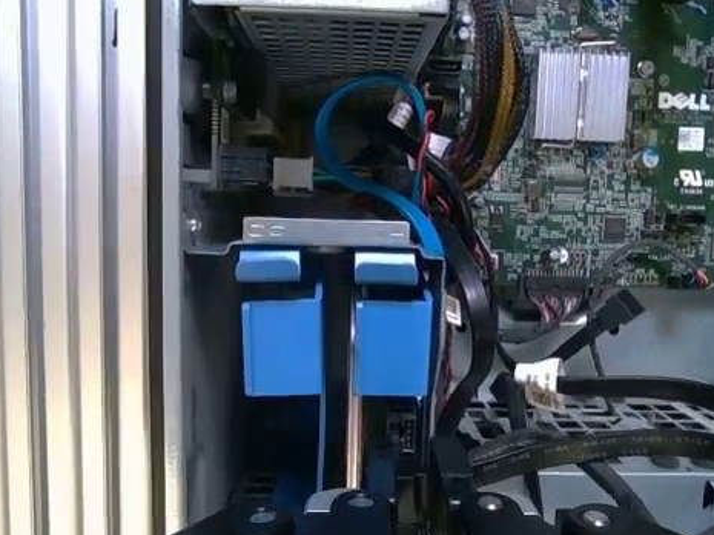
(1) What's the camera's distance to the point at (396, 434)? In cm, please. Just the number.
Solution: 17
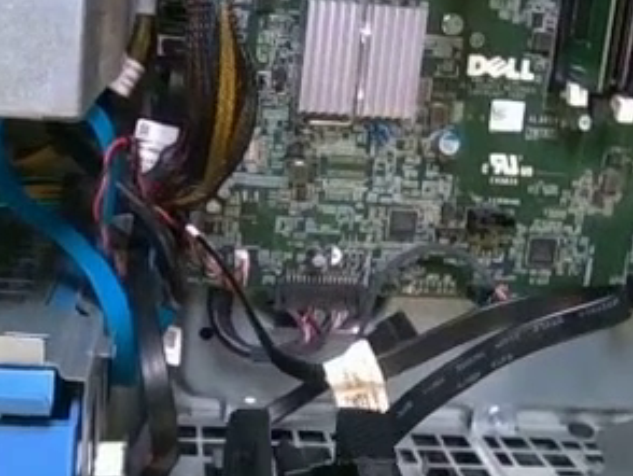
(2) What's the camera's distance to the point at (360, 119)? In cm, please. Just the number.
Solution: 32
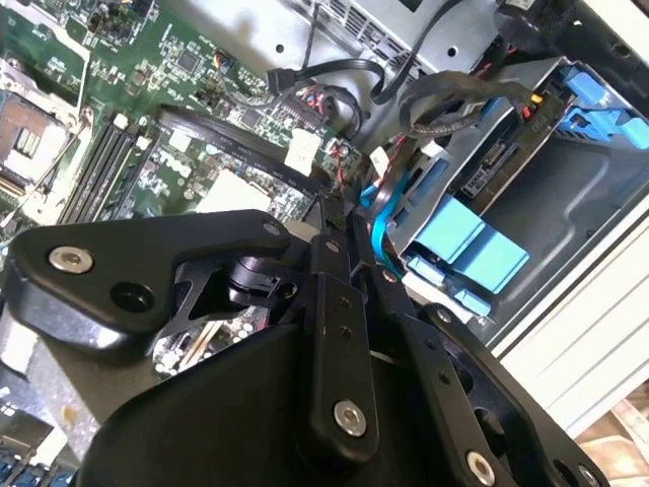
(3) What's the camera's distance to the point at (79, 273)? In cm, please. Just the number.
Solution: 7
